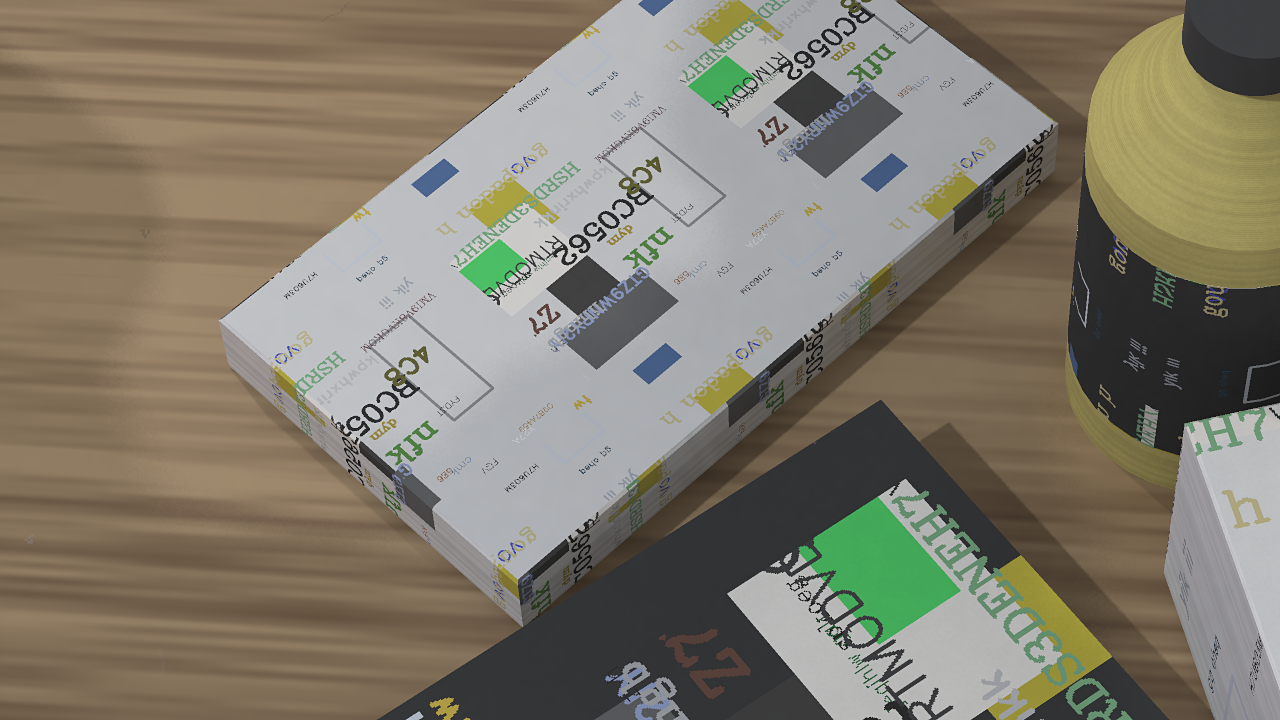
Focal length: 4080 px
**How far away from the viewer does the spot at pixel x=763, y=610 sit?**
922 millimetres.

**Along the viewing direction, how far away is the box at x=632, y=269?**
976 millimetres.

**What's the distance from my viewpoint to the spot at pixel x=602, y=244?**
980 millimetres.

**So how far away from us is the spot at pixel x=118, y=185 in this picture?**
1021 millimetres.

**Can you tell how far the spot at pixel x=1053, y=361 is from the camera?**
982 millimetres.

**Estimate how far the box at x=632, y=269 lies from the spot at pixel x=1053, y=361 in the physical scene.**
104 millimetres.

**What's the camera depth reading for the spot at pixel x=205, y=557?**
961 millimetres.

